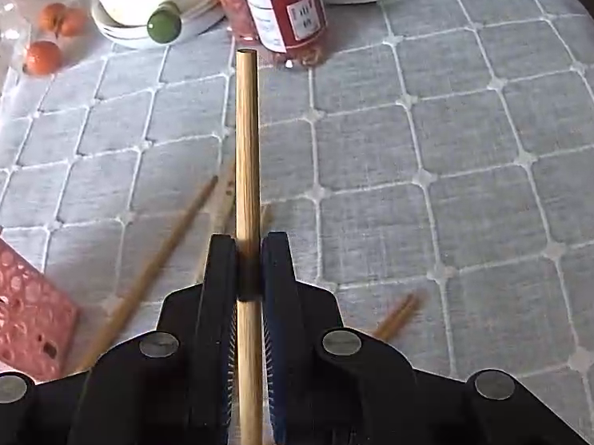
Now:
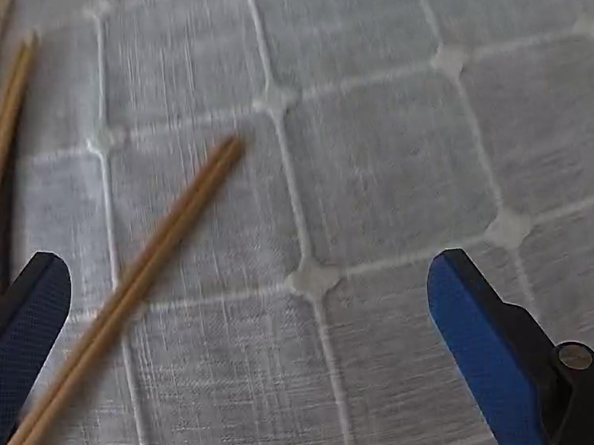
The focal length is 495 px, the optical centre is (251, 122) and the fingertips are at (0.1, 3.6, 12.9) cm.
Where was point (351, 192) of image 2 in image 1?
[485, 334]
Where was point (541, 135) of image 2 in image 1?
out of view
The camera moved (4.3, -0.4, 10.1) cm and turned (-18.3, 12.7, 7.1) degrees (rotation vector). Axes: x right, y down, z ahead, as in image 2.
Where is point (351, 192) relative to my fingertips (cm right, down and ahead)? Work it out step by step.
Same point in image 1: (485, 334)
Lens distortion: too large to triangulate
Estimated depth ~ 17.2 cm
Right of the camera = (x - centre x) * depth / focal length = (351 - 251) * 17.2 / 495 = 3.5 cm
Down from the camera = (y - centre y) * depth / focal length = (192 - 122) * 17.2 / 495 = 2.4 cm
Offset = (right, down, depth) - fingertips = (3.5, 2.4, 17.2) - (0.1, 3.6, 12.9) = (3.4, -1.2, 4.3) cm
Would closing now pinch that exact spot? no
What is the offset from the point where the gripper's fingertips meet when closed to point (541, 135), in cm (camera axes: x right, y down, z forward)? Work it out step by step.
Same point in image 1: out of view, so can't triangulate
Estimated depth ~ 16.4 cm
Right of the camera ~ 11.0 cm
Down from the camera ~ 0.5 cm
Offset = (right, down, depth) - fingertips = (11.0, 0.5, 16.4) - (0.1, 3.6, 12.9) = (10.9, -3.1, 3.5) cm
Would closing now pinch that exact spot? no
